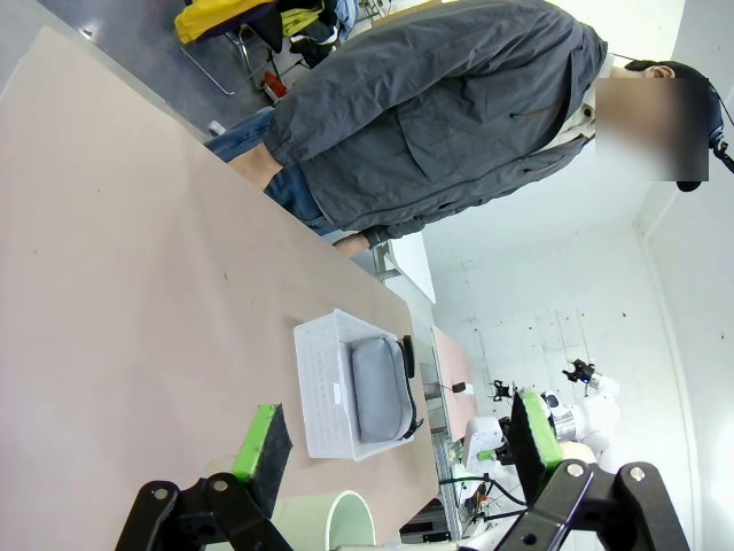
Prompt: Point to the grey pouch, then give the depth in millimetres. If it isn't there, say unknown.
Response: (379,392), 708 mm

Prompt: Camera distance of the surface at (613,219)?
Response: 3381 mm

